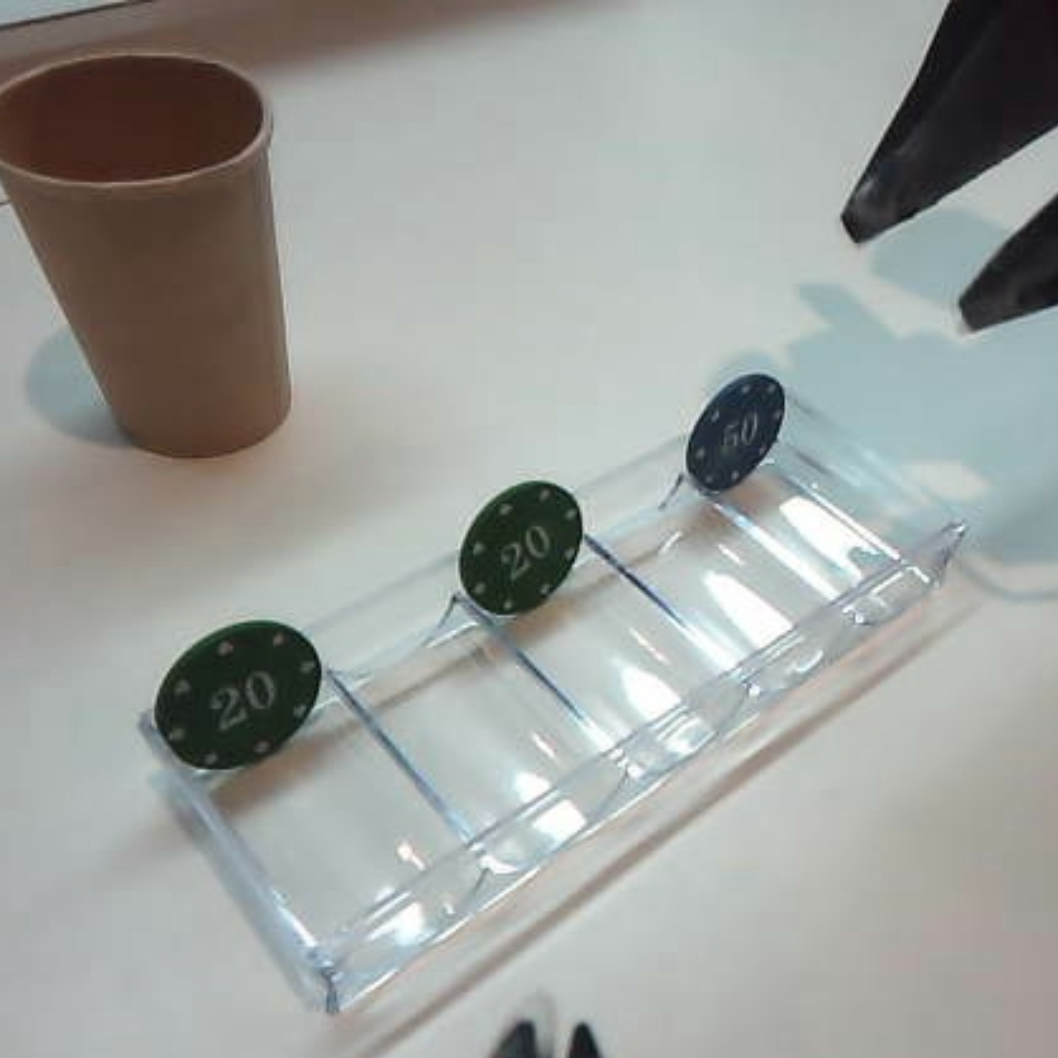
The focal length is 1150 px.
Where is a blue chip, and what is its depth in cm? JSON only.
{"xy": [735, 431], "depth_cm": 34.7}
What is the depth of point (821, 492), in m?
0.360
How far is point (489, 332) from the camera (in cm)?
40.4
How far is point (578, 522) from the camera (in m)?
0.313
